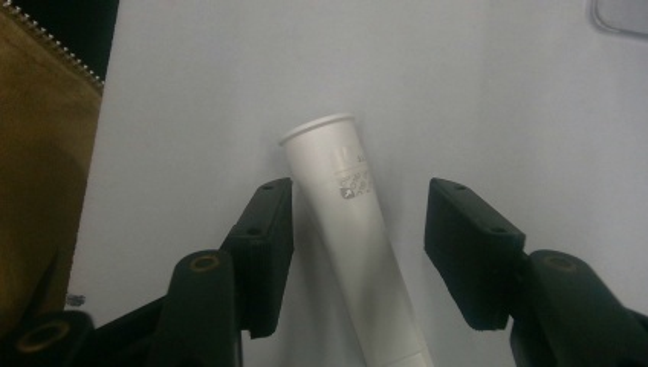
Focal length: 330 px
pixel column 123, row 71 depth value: 12.2 cm
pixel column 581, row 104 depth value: 12.9 cm
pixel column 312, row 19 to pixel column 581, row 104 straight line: 11.0 cm
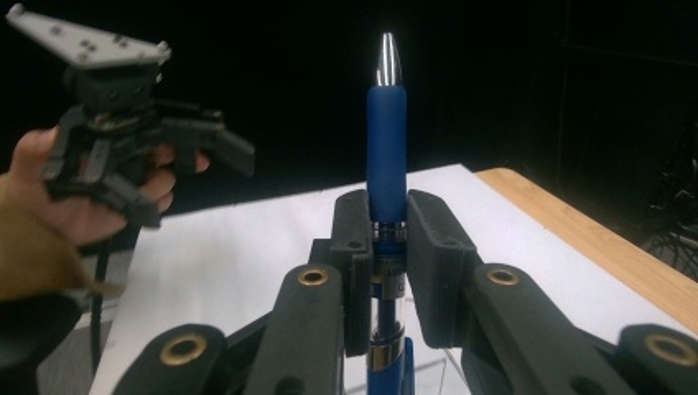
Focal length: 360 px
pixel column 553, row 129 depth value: 136.2 cm
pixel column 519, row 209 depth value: 49.4 cm
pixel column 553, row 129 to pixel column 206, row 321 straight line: 142.4 cm
